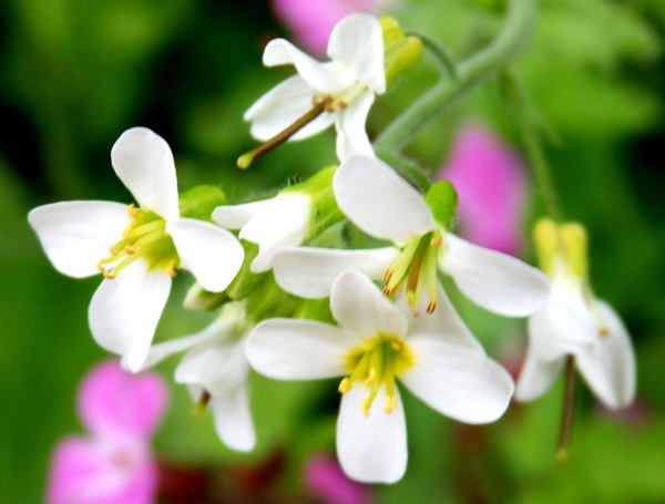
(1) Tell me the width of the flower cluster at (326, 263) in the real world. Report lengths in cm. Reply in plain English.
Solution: The real-world width of the flower cluster at (326, 263) is close to 4.1cm.
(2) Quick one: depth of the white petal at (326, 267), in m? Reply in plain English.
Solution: The camera is separated from the white petal at (326, 267) by 0.072m.
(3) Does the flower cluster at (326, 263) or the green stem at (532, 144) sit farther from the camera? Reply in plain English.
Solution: In terms of distance to the camera, between the flower cluster at (326, 263) and the green stem at (532, 144) the larger belongs to the green stem.
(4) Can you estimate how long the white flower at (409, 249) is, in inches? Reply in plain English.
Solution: The length of the white flower at (409, 249) is about 0.7in.
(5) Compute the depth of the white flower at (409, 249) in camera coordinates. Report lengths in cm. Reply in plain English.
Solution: The white flower at (409, 249) sits 7.4cm from the camera.
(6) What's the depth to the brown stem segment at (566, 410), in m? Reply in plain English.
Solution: Seen from the camera, the brown stem segment at (566, 410) lies at a depth of 0.086m.
